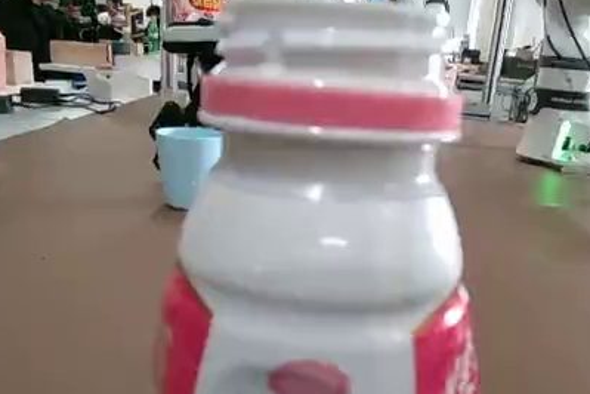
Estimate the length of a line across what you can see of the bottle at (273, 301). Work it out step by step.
Real size ≈ 4.6 cm
Edge pixels: (165, 298), (468, 308)
Apparent size = √((468 − 165)² + (308 − 298)²) = 303 px
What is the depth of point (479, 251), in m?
0.614
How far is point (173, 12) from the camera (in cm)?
142.2
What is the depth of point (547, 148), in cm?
115.9
